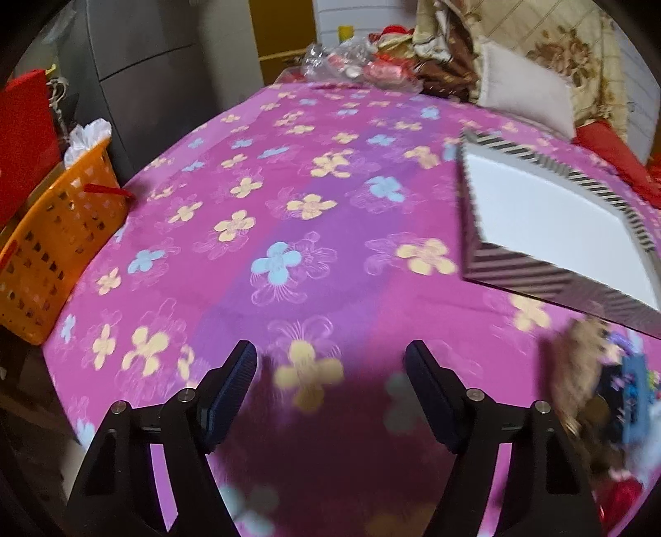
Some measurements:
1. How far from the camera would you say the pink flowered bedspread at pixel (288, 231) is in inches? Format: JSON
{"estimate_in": 8.1}
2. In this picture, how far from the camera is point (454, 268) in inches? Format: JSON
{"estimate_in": 6.7}
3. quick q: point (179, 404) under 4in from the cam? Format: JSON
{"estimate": true}
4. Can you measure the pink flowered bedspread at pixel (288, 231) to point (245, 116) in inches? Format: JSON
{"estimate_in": 16.8}
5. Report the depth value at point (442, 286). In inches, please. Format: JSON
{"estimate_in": 6.3}
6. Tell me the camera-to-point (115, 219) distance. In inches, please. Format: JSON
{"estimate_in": 9.7}
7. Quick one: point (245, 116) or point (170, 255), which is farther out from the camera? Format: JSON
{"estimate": "point (245, 116)"}
